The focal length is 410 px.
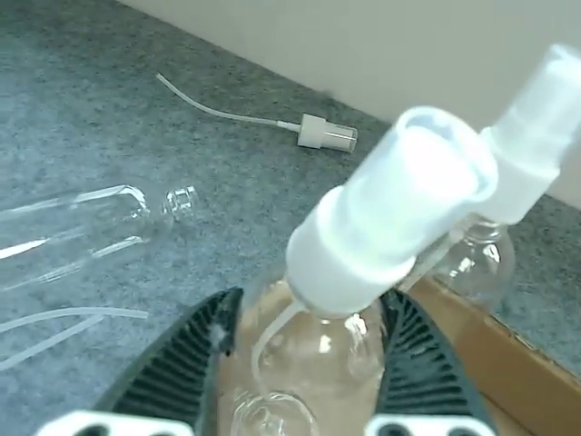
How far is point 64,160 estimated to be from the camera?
256 millimetres

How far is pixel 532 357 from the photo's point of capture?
16.3cm

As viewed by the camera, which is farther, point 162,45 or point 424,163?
point 162,45

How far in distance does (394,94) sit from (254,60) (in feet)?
0.445

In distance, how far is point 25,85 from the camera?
11.93 inches

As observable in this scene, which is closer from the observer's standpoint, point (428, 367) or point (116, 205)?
point (428, 367)

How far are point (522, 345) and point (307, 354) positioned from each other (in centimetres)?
11.3

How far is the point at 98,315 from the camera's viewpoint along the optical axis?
0.625ft

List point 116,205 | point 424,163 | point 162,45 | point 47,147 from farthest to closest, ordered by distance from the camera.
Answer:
point 162,45
point 47,147
point 116,205
point 424,163

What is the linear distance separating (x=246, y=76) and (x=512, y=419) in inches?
12.13

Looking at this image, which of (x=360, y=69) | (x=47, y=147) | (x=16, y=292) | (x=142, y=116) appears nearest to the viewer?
(x=16, y=292)

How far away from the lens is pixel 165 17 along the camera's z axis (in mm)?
403

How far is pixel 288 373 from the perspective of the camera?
100 millimetres

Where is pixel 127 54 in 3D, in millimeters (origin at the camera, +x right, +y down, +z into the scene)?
(-149, -140, 352)

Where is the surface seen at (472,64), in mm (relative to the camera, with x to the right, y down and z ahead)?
(118, -106, 283)

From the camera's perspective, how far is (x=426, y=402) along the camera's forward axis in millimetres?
76

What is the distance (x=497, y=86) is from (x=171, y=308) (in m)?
0.253

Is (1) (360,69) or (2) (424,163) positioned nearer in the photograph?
(2) (424,163)

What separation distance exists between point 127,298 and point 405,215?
17.0 centimetres

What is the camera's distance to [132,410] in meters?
0.073

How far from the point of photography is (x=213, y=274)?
0.703 feet

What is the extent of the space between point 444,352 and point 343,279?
3.0 cm

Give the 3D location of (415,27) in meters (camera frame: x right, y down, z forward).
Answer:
(0.080, -0.134, 0.289)
